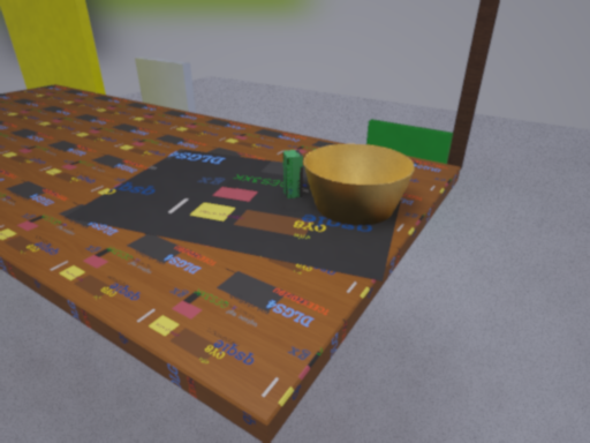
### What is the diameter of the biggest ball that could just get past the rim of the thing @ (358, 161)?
14.9 cm

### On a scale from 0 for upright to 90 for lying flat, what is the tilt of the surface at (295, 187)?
0°

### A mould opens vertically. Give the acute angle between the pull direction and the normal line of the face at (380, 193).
76°

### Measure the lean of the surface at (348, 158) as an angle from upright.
15°

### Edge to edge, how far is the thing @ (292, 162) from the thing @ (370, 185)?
0.6 cm

